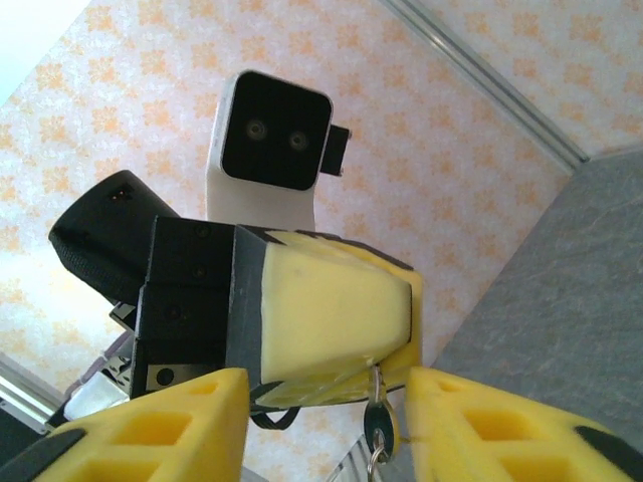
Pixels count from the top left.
<question>Give the depth of the spot at pixel (142, 94) relative to the camera.</question>
<answer>74 cm</answer>
<question>Give the depth of the spot at pixel (7, 170) relative to the camera.</question>
<answer>71 cm</answer>
<question>Give the depth of the spot at pixel (214, 110) relative to the camera.</question>
<answer>75 cm</answer>
